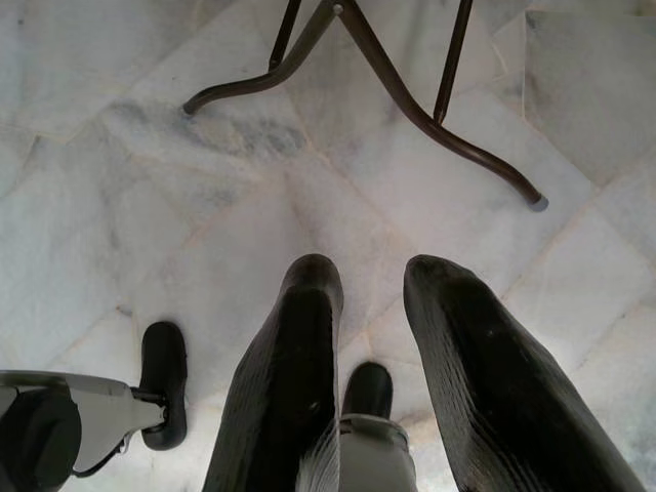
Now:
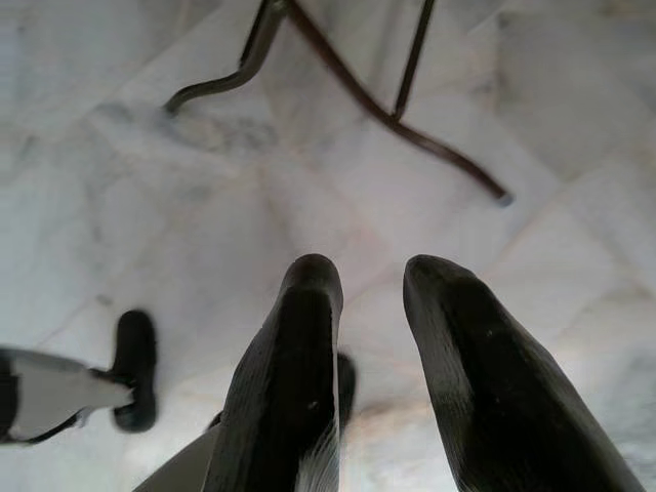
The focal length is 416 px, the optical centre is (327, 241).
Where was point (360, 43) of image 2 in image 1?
[385, 42]
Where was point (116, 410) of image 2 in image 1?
[147, 429]
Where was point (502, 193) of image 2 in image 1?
[537, 197]
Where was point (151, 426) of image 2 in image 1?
[181, 443]
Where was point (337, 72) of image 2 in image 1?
[385, 77]
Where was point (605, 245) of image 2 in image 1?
[639, 250]
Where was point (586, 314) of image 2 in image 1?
[623, 320]
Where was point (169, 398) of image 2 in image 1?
[198, 413]
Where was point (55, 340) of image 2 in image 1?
[74, 354]
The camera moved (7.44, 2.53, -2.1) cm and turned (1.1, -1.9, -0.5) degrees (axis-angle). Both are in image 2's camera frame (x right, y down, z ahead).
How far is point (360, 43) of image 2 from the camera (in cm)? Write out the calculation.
Same point in image 1: (385, 42)
Lens distortion: small
Corrected for the turn = (385, 42) rotated by (-1.1, 1.9, 0.5) degrees = (400, 51)
Disparity in x = 400 − 360 = 40 px
Pixels from centre = 400 − 327 = 73 px
Depth = (focal length × move right − pixels from centre × move ahead) ÷ disparity = (416 × 7.44 − 73 × (-2.1)) ÷ 40 = (3095.04 − (-153.3)) ÷ 40 = 3248.34 ÷ 40 = 81.2 cm
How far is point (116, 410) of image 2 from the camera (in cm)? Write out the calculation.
Same point in image 1: (147, 429)
Lens distortion: small
Corrected for the turn = (147, 429) rotated by (-1.1, 1.9, 0.5) degrees = (160, 435)
Disparity in x = 160 − 116 = 44 px
Pixels from centre = 160 − 327 = -167 px
Depth = (focal length × move right − pixels from centre × move ahead) ÷ disparity = (416 × 7.44 − (-167) × (-2.1)) ÷ 44 = (3095.04 − 350.7) ÷ 44 = 2744.34 ÷ 44 = 62.4 cm
